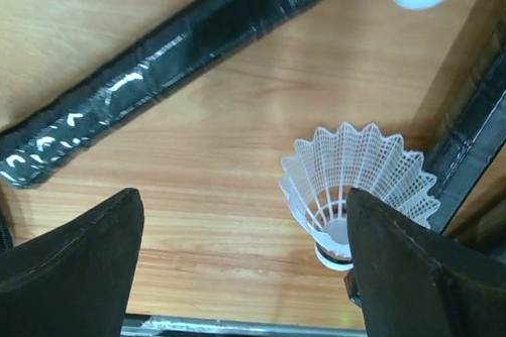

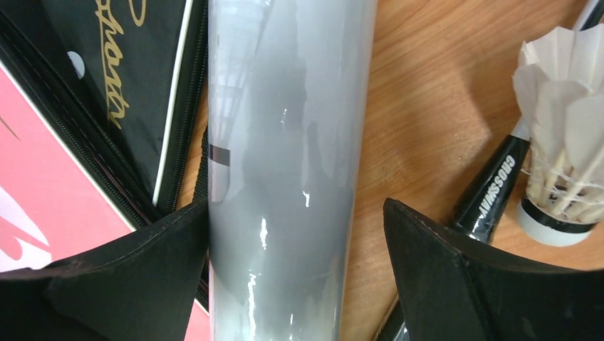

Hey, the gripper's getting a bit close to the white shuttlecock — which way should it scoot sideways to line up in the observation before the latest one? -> Right.
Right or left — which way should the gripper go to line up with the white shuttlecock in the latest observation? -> Right.
